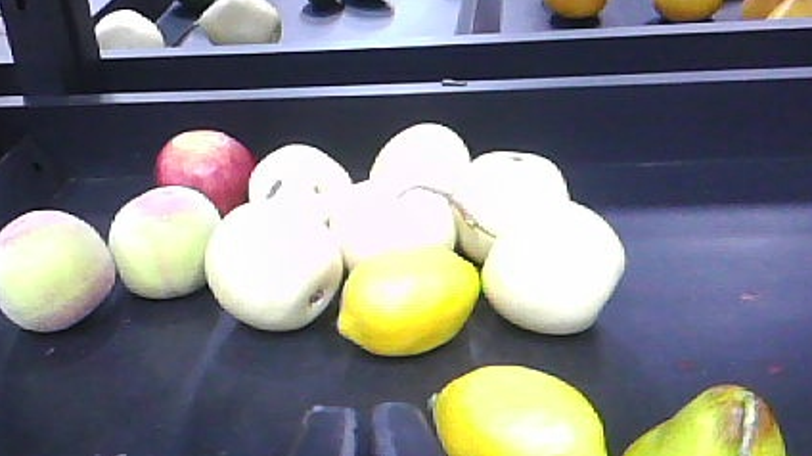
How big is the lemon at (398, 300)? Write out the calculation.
True size ≈ 8.1 cm
Endpoints: (341, 300), (475, 300)
Size in the image = 475 − 341 = 134 px
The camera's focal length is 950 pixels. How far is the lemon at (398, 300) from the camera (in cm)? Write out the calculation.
Distance = focal length × true size ÷ size in the image = 950 × 8.1 ÷ 134 = 57.4 cm
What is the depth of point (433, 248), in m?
0.581
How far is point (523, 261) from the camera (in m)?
0.558
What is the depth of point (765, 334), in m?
0.575
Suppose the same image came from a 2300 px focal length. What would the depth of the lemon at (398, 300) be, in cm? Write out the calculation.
Distance = focal length × true size ÷ size in the image = 2300 × 8.1 ÷ 134 = 139.0 cm
